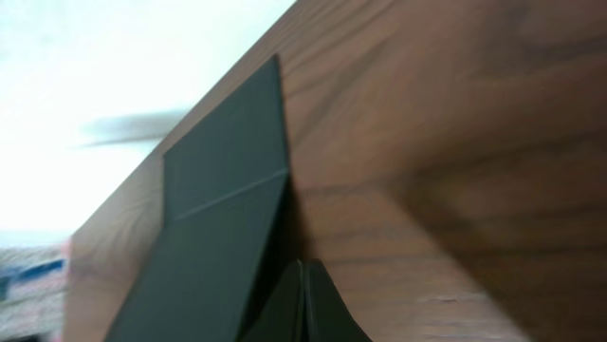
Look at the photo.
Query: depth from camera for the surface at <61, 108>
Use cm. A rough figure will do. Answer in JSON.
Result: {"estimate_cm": 32}
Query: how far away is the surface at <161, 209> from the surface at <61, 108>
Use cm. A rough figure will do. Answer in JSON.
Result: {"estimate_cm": 15}
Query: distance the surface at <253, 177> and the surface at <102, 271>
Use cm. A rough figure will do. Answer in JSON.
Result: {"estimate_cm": 45}
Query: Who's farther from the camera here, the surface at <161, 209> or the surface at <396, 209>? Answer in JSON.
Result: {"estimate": "surface at <161, 209>"}
